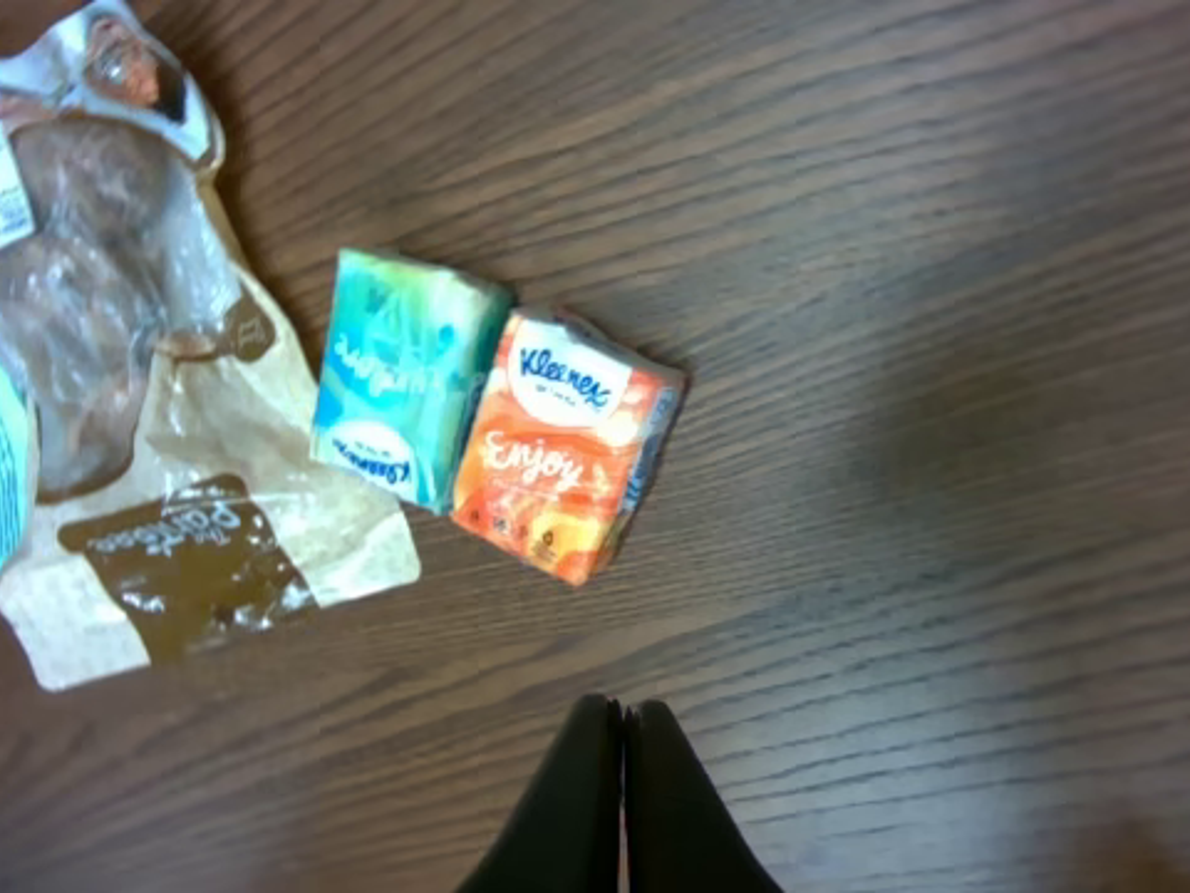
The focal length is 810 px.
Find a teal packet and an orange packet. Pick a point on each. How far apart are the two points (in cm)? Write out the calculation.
Teal packet: at (420, 318), depth ≈ 24.7 cm
Orange packet: at (578, 405), depth ≈ 23.4 cm
Difference across the image ≈ 5.6 cm
Depth difference = 24.7 - 23.4 = 1.3 cm
Distance = sqrt(difference across the image^2 + depth difference^2) = sqrt(5.6^2 + 1.3^2) = 5.7 cm
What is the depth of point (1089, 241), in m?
0.214
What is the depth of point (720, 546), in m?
0.263
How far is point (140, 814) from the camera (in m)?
0.378
